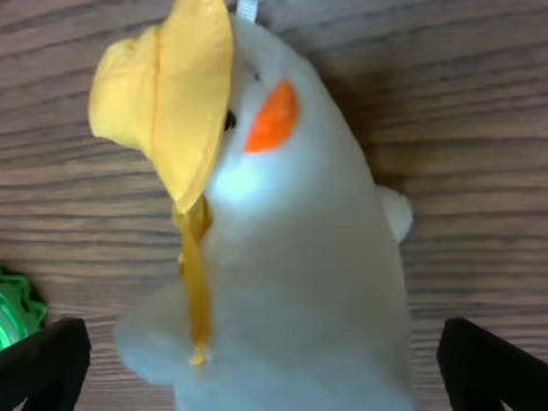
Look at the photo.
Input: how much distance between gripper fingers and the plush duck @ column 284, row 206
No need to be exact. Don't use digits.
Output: four centimetres
